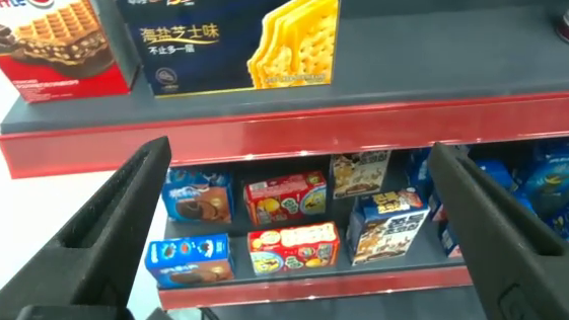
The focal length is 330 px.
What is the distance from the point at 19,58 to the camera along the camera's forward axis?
0.895ft

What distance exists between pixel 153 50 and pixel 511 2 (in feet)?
1.351

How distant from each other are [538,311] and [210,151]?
0.849 ft

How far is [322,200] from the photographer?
662 mm

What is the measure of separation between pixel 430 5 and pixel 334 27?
21.4 cm

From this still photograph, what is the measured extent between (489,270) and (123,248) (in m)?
0.097

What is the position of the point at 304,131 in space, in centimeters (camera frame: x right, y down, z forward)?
(1.8, -2.5, 29.9)

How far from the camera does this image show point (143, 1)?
0.236 m

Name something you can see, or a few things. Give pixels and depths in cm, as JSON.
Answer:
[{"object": "red wafer box", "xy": [49, 34], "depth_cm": 26.0}, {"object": "dark blue cracker box", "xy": [233, 34], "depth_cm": 26.1}]

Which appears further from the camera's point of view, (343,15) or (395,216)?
(395,216)

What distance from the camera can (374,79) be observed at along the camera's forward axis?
1.038 ft

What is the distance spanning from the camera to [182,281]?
0.601 metres

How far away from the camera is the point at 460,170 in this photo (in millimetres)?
108

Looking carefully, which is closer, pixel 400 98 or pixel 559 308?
pixel 559 308

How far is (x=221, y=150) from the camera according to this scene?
11.81 inches

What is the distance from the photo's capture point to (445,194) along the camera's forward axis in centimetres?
11.7

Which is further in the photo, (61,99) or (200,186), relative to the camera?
(200,186)

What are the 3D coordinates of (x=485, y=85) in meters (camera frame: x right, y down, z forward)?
(0.181, -0.067, 0.312)
